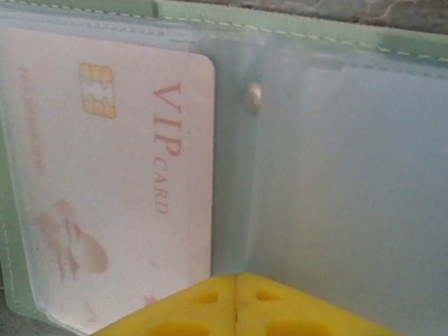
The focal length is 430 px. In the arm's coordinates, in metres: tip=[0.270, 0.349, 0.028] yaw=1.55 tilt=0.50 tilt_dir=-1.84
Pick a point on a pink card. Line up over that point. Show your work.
Pink card: pixel (116, 180)
Spot straight below the gripper: (255, 270)
Offset right in the image: about -0.037 m
Offset up in the image: about 0.016 m
Image right, in the arm's axes = (cos(yaw), sin(yaw)) = (cos(1.55), sin(1.55)) = (0.021, 1.000)
Image up, in the arm's axes = (-sin(yaw), cos(yaw)) = (-1.000, 0.021)
Move = offset right * image right + offset up * image up = -0.037 * (0.021, 1.000) + 0.016 * (-1.000, 0.021) = (-0.017, -0.037) m
Target = tip + move = (0.270, 0.349) + (-0.017, -0.037) = (0.253, 0.312) m
Length of the move = sqrt((-0.017)^2 + (-0.037)^2) = 0.041 m
Lined up already (within 0.02 m)? 0.041 >= 0.02, so no
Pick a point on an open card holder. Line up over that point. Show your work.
Open card holder: pixel (57, 3)
Spot straight below the gripper: (255, 270)
Offset right in the image: about -0.050 m
Offset up in the image: about 0.060 m
Image right, in the arm's axes = (cos(yaw), sin(yaw)) = (cos(1.55), sin(1.55)) = (0.021, 1.000)
Image up, in the arm's axes = (-sin(yaw), cos(yaw)) = (-1.000, 0.021)
Move = offset right * image right + offset up * image up = -0.050 * (0.021, 1.000) + 0.060 * (-1.000, 0.021) = (-0.061, -0.049) m
Target = tip + move = (0.270, 0.349) + (-0.061, -0.049) = (0.209, 0.300) m
Length of the move = sqrt((-0.061)^2 + (-0.049)^2) = 0.078 m
Lined up already (within 0.02 m)? 0.078 >= 0.02, so no
